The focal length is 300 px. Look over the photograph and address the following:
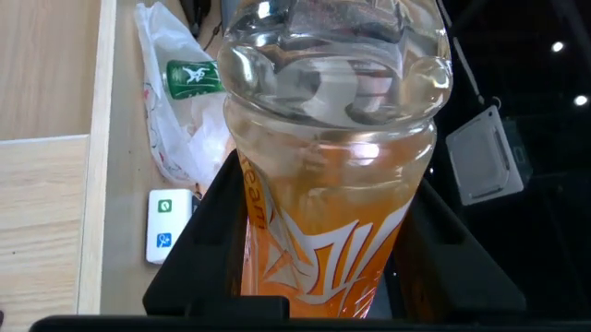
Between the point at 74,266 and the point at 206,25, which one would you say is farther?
the point at 206,25

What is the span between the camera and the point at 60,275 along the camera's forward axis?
25.0 cm

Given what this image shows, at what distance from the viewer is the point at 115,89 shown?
0.286m

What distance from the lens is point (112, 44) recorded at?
286 millimetres

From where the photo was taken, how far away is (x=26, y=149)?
0.934ft

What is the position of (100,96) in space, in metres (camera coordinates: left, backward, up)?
(0.169, -0.267, 0.061)

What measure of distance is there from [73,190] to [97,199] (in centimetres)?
5.4

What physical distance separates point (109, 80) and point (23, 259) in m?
0.167

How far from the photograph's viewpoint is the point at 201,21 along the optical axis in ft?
3.310

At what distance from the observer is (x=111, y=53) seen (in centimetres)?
28.4

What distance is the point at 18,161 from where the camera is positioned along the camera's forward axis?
0.920ft

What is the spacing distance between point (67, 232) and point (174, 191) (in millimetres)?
150

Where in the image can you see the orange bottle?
[323,184]

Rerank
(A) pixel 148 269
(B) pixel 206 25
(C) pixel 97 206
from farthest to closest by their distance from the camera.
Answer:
(B) pixel 206 25 → (A) pixel 148 269 → (C) pixel 97 206

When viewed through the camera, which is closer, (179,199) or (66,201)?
(66,201)

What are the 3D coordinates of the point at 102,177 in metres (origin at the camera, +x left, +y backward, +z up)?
(0.153, -0.245, -0.010)

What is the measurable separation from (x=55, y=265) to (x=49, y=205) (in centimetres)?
5.4

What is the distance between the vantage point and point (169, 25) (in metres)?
0.514
